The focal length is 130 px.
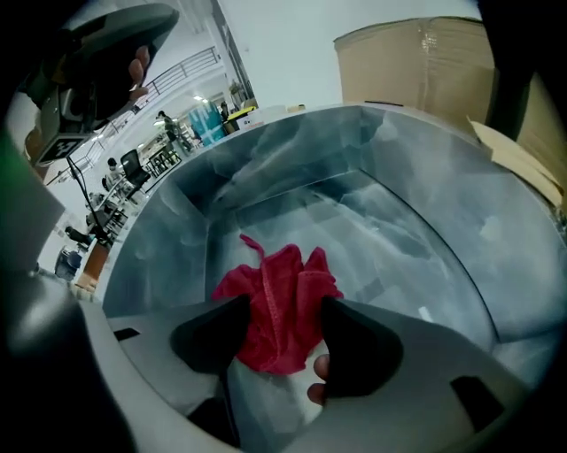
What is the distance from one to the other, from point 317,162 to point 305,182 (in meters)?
0.045

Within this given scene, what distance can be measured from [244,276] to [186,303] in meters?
0.079

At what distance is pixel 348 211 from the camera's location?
196 millimetres

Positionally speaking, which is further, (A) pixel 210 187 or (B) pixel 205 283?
(A) pixel 210 187

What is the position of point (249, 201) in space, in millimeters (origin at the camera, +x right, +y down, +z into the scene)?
(-66, -53, 245)

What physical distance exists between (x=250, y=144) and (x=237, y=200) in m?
0.101

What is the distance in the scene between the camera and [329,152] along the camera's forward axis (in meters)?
0.217

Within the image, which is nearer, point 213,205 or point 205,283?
point 205,283

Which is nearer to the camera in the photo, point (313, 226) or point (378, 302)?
point (378, 302)

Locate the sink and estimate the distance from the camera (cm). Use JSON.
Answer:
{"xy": [400, 221], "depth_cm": 16.2}

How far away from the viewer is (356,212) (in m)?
0.190

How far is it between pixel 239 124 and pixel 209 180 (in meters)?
1.990

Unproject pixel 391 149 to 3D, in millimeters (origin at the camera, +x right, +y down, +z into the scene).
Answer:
(167, -124, 158)

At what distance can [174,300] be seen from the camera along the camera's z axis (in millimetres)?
108

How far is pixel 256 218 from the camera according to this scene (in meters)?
0.228

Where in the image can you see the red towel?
(282,274)

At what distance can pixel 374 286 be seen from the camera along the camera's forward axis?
0.124 metres

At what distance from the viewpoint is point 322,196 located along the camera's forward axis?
0.227m

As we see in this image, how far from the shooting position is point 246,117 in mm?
1451
